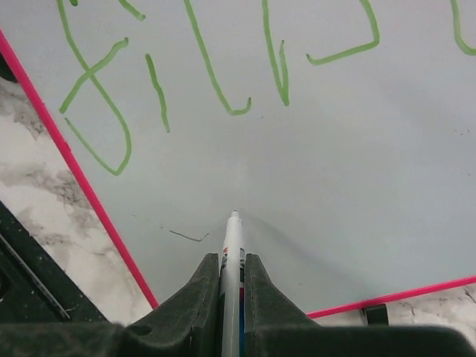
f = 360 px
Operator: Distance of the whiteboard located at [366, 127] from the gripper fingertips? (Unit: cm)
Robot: 9.8
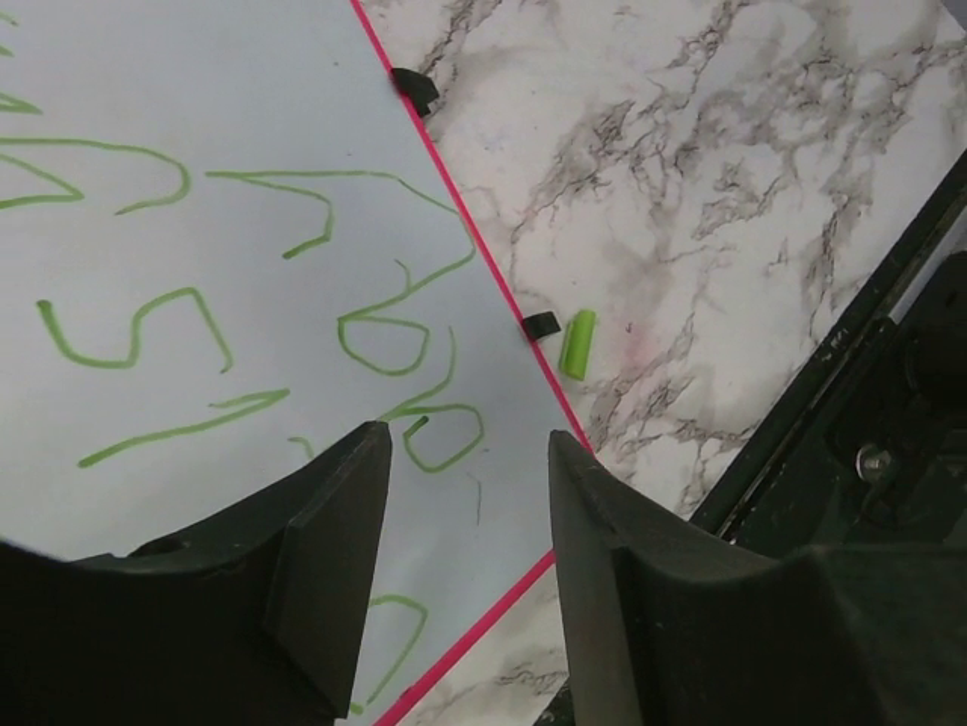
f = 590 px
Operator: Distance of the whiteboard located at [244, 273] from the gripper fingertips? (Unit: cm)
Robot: 12.7
